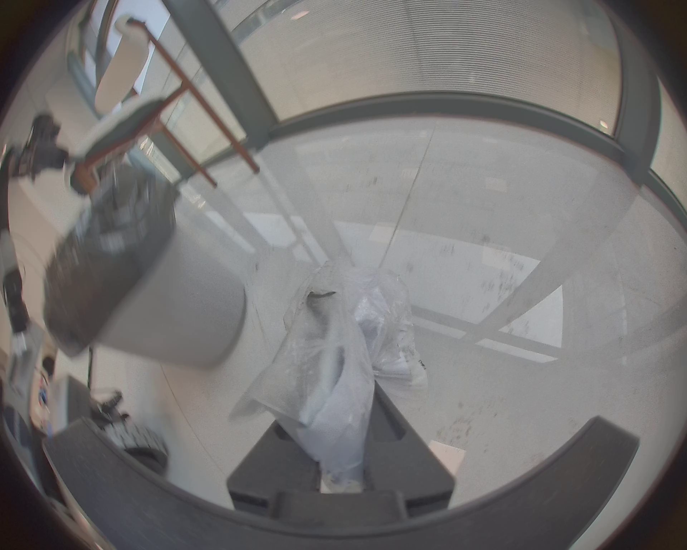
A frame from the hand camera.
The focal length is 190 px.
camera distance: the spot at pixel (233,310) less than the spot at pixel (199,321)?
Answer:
No
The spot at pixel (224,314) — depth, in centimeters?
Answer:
23.6
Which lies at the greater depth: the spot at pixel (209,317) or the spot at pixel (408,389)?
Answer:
spot at pixel (209,317)
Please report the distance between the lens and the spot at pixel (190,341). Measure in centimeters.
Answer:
19.1
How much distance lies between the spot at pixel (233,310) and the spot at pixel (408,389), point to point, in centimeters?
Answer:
25.8
